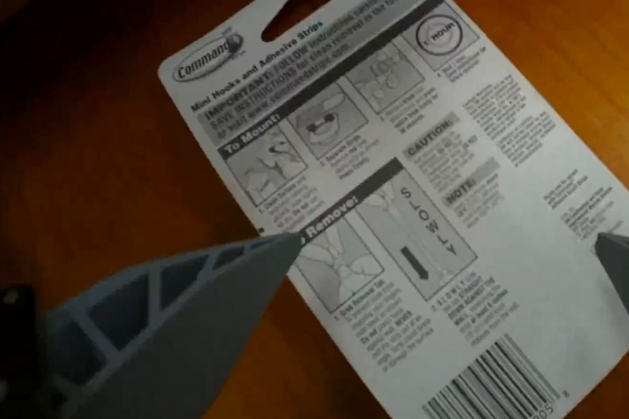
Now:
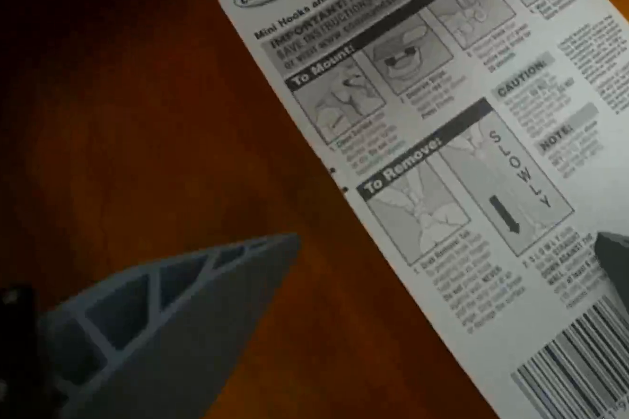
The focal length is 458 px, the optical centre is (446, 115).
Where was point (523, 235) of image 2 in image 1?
[432, 281]
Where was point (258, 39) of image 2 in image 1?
[194, 111]
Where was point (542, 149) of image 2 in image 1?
[448, 202]
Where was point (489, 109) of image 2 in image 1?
[400, 168]
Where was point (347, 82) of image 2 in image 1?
[273, 149]
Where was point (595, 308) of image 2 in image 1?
[497, 344]
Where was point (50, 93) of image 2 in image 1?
[15, 165]
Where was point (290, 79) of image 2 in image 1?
[223, 147]
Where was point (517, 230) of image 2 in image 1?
[426, 277]
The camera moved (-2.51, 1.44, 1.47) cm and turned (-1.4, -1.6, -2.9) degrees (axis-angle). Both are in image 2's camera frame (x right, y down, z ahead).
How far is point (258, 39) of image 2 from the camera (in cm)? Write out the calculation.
Match in image 1: (194, 111)
Lens distortion: too large to triangulate
Estimated depth ≈ 14.9 cm
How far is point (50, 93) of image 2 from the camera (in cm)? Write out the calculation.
Match in image 1: (15, 165)
Lens distortion: too large to triangulate
Estimated depth ≈ 13.7 cm
